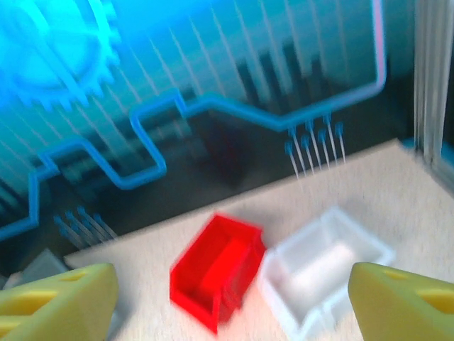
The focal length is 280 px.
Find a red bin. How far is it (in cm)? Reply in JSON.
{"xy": [213, 273], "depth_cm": 54.2}
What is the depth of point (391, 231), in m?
0.469
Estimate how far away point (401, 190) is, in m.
0.519
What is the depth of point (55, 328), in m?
0.062
